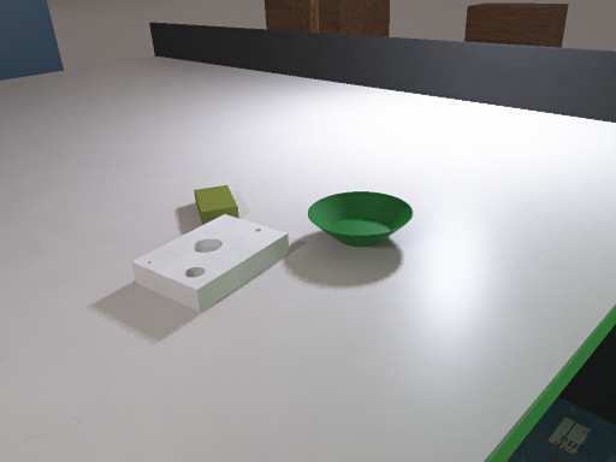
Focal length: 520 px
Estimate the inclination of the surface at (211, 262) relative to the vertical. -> 90 degrees
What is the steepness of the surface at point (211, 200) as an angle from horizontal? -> 0 degrees
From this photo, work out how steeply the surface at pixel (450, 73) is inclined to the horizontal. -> 90 degrees
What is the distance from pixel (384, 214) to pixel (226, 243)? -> 8 inches
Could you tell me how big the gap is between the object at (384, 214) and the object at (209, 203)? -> 4 inches
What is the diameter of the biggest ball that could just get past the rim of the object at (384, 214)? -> 5 inches
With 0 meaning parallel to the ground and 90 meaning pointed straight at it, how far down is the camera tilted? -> 27 degrees
